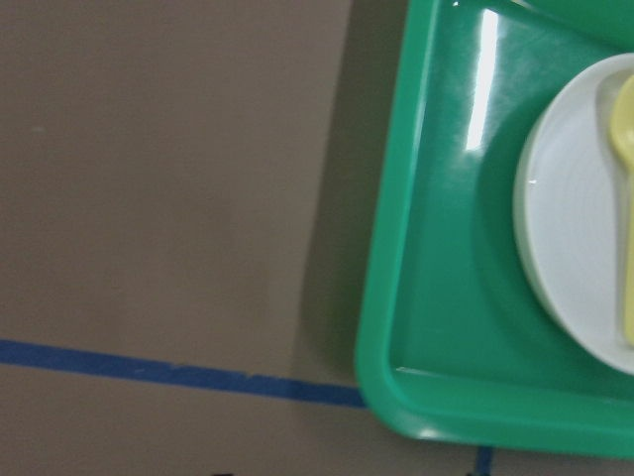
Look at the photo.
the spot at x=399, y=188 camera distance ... 0.214 meters.
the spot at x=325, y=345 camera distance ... 0.229 meters.
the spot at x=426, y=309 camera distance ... 0.243 meters.
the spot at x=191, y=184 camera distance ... 0.212 meters.
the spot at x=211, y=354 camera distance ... 0.213 meters.
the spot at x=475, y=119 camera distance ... 0.254 meters.
